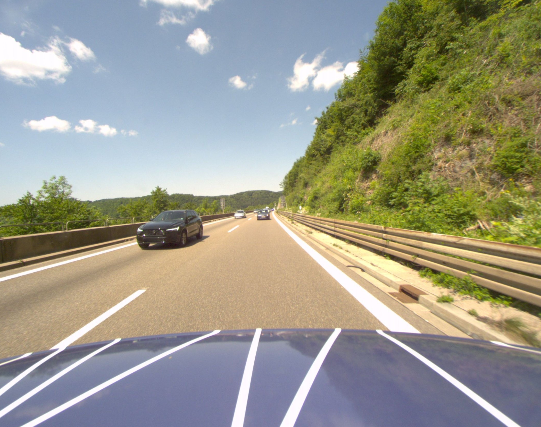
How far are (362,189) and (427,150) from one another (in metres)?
5.44

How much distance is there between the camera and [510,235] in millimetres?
4933

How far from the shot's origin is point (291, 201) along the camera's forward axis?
55.8 meters

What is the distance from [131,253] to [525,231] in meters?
11.9

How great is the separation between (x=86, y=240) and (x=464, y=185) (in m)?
14.3

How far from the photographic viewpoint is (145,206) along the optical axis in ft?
106

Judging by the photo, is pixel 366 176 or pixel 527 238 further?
pixel 366 176

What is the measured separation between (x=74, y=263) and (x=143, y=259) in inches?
94.7

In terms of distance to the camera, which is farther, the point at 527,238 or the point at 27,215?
the point at 27,215

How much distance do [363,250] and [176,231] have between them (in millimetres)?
7115

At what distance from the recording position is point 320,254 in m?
8.36

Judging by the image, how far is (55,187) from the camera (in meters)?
23.2

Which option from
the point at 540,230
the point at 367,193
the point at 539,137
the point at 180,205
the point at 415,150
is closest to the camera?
the point at 540,230

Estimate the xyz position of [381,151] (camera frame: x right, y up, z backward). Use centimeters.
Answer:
(673, 378, -1468)

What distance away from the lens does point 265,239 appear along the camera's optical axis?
492 inches

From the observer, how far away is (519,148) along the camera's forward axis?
19.1 feet

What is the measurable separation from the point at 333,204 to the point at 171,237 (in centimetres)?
1070

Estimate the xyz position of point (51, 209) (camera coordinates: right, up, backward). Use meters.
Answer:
(-16.00, 0.27, -16.27)

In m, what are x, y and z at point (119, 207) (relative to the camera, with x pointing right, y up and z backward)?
(-20.69, 0.77, -30.85)

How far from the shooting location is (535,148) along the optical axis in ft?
19.7

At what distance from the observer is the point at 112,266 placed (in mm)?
7204

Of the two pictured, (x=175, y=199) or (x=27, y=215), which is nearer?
(x=27, y=215)

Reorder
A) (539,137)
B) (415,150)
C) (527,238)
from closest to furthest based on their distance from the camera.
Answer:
(527,238)
(539,137)
(415,150)
